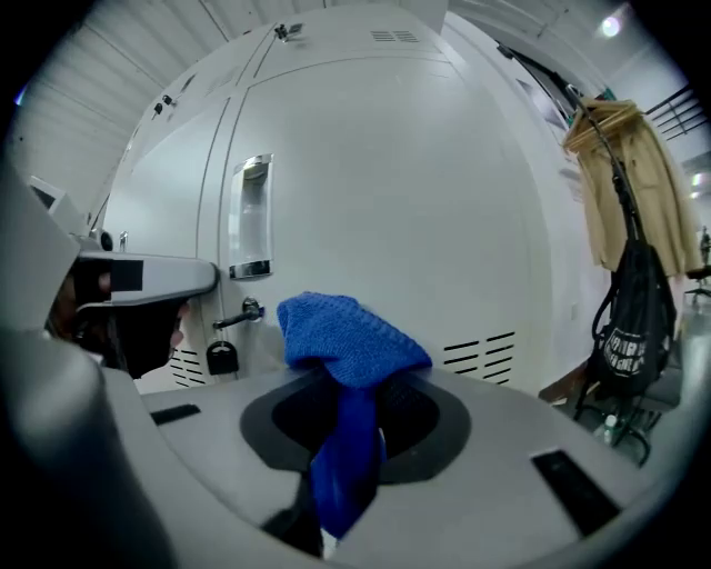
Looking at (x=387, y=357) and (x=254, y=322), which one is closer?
(x=387, y=357)

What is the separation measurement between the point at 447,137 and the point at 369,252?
123 mm

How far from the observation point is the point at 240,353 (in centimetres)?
11.9

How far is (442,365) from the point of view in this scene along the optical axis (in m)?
0.110

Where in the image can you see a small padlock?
[221,357]

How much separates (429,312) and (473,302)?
36 mm

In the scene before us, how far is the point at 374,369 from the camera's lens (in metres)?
0.077

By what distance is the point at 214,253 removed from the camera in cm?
12.0

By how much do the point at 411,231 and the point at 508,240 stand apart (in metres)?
0.083

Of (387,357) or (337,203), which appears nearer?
(387,357)

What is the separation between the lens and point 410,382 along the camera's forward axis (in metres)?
0.069

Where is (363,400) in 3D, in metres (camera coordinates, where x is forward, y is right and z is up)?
(0.085, 0.004, -0.069)

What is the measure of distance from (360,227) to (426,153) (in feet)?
0.267

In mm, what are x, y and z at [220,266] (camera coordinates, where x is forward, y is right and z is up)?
(120, -116, 12)

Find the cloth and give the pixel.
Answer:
(351, 339)

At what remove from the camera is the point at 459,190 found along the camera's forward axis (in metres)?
0.107

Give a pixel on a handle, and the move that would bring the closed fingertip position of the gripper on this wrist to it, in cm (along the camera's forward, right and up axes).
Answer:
[253, 217], offset (1.1, -7.6, 10.3)

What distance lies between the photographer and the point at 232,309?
0.391ft

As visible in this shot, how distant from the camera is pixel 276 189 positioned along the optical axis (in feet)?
0.382
